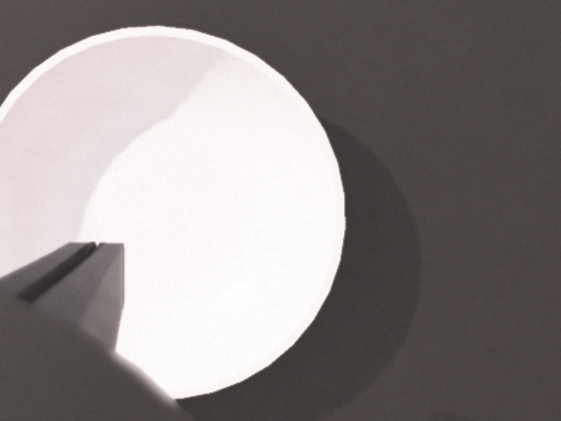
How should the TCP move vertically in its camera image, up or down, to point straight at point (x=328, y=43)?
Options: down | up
up
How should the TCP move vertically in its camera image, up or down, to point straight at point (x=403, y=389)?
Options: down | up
down
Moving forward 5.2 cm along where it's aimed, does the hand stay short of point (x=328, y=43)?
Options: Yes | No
Yes
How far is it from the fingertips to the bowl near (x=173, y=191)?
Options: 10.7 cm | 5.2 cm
10.7 cm
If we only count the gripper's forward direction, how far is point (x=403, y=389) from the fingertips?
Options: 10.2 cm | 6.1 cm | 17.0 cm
10.2 cm
